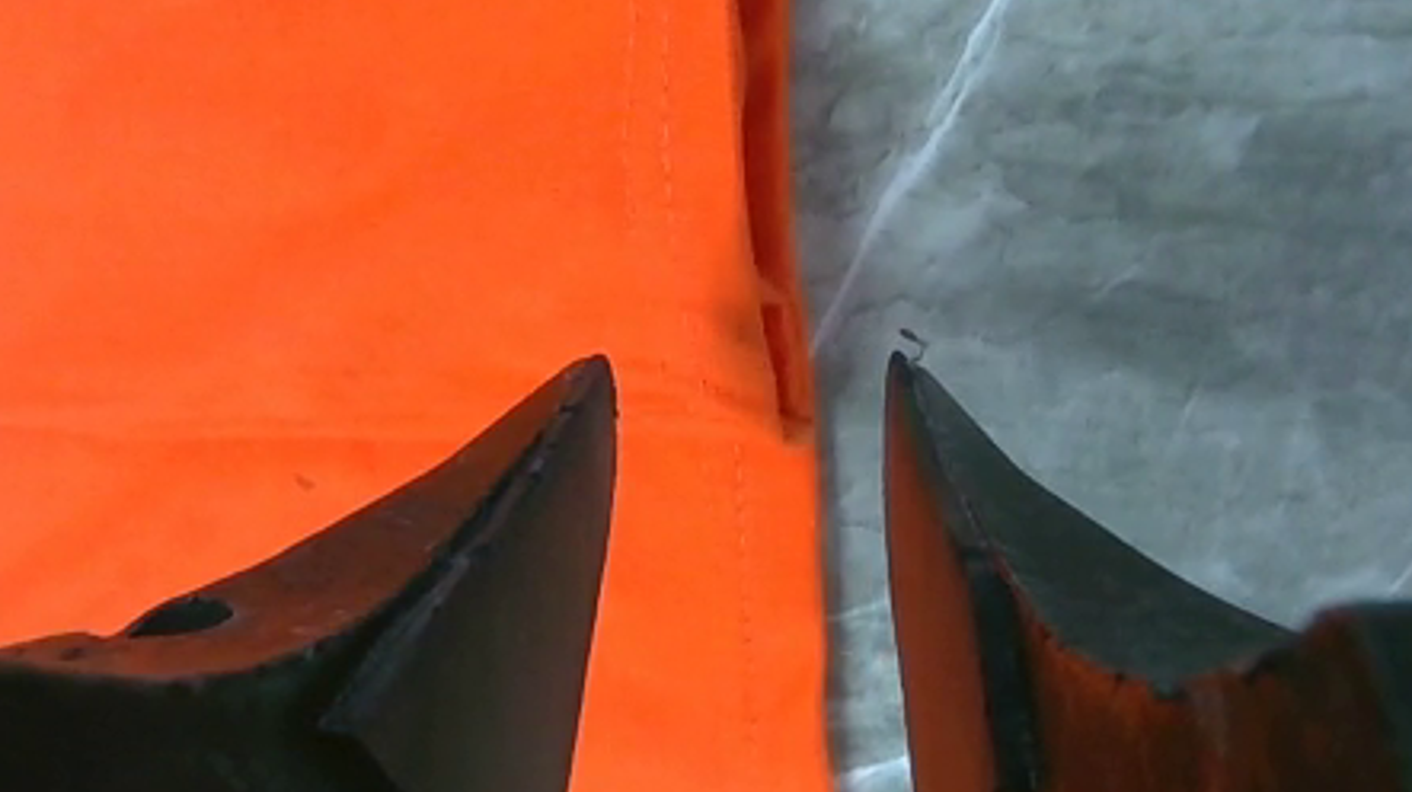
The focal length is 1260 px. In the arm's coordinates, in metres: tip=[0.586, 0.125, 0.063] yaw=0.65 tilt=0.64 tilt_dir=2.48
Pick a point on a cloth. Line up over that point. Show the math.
Cloth: pixel (193, 177)
Going straight down, the gripper lands at: (788, 318)
Gap right in the image ≈ -0.094 m
Gap up in the image ≈ 0.016 m
Image right, in the arm's axes = (cos(yaw), sin(yaw)) = (cos(0.65), sin(0.65)) = (0.796, 0.605)
Image up, in the arm's axes = (-sin(yaw), cos(yaw)) = (-0.605, 0.796)
Move = gap right × image right + gap up × image up = -0.094 × (0.796, 0.605) + 0.016 × (-0.605, 0.796) = (-0.085, -0.044) m
Target = tip + move = (0.586, 0.125) + (-0.085, -0.044) = (0.501, 0.081) m
Distance to move = √((-0.085)² + (-0.044)²) = 0.096 m
Lined up before moving (within 0.02 m)? 0.096 ≥ 0.02, so no
